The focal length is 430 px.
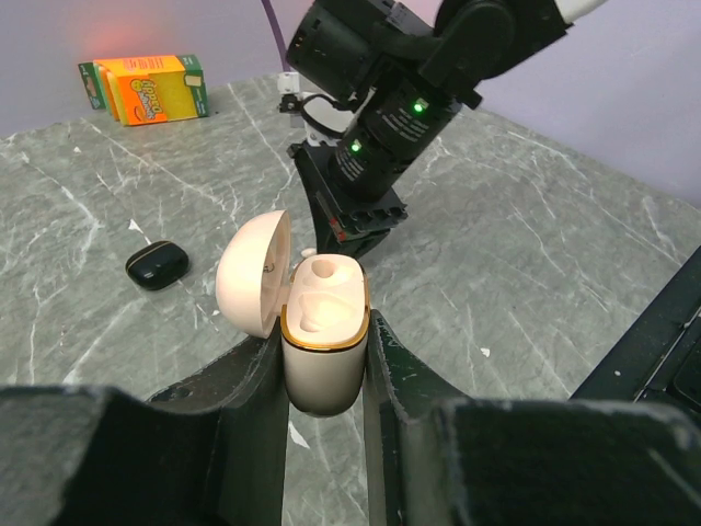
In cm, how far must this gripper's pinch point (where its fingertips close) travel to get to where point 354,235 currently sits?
20.0

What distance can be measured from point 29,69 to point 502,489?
74.2 centimetres

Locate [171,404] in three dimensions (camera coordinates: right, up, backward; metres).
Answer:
(-0.028, -0.022, -0.067)

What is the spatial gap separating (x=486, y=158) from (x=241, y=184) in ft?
1.154

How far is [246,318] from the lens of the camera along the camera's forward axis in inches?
4.06

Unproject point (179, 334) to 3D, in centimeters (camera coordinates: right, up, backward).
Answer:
(-14.7, -6.0, -36.9)

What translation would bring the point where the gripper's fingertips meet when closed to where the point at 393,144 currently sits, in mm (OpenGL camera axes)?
(38, 105, -158)

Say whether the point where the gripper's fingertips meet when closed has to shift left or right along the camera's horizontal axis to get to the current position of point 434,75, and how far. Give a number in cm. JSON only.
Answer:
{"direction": "right", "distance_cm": 5.7}

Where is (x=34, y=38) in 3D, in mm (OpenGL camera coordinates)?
(-406, 293, -548)

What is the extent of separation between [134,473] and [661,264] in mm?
578

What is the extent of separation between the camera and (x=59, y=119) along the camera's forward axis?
0.617 metres

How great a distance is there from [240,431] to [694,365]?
1.493ft

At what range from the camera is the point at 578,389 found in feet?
1.182

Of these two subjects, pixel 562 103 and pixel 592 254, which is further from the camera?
pixel 562 103

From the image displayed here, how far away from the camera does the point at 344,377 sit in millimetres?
109

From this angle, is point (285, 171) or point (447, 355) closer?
point (447, 355)

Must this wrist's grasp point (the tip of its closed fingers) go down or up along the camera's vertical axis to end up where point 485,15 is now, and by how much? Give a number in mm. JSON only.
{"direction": "up", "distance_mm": 151}

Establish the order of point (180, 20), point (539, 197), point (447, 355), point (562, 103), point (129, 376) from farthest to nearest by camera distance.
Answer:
point (562, 103), point (180, 20), point (539, 197), point (447, 355), point (129, 376)

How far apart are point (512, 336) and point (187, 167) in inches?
17.24

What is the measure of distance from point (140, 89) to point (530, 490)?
27.03 inches

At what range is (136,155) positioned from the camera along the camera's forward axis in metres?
0.566

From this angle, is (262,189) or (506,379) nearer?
(506,379)

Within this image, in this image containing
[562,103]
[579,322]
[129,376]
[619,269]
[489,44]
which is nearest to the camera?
[489,44]

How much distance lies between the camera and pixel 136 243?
0.446 m

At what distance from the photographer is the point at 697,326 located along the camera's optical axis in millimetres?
420

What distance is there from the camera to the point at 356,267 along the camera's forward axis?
13.7 centimetres

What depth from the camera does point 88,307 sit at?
383 millimetres
